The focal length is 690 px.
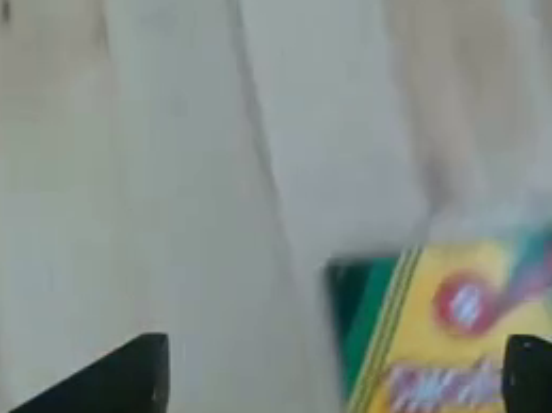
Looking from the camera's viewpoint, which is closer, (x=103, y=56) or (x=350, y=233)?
(x=350, y=233)

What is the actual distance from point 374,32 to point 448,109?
3.4cm

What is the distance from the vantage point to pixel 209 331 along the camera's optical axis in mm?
204

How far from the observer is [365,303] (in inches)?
7.84

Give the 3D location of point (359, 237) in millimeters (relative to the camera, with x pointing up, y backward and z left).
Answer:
(-9, -205, -25)

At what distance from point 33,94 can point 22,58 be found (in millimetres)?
13

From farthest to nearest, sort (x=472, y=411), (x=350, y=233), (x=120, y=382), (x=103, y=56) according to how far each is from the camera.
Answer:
(x=103, y=56) > (x=350, y=233) > (x=472, y=411) > (x=120, y=382)

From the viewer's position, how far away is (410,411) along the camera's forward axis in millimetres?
188

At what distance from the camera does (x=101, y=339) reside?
20.6 cm

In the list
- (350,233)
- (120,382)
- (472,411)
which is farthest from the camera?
(350,233)

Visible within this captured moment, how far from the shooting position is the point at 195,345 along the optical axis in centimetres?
20.3

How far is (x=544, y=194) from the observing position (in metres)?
0.20

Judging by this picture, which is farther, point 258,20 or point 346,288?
point 258,20

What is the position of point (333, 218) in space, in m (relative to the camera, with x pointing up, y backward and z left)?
(-0.004, -0.207, -0.017)

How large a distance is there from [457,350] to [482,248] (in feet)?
0.10

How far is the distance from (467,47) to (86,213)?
12.8cm

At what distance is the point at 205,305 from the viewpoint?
0.674ft

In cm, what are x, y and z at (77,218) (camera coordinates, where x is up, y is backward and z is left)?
(-0.4, -21.5, 6.2)

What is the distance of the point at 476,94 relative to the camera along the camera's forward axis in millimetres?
211

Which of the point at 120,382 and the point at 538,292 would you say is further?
the point at 538,292

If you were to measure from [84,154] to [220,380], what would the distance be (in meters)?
0.08

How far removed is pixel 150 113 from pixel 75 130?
0.97 inches

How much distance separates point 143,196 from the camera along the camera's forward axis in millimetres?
215
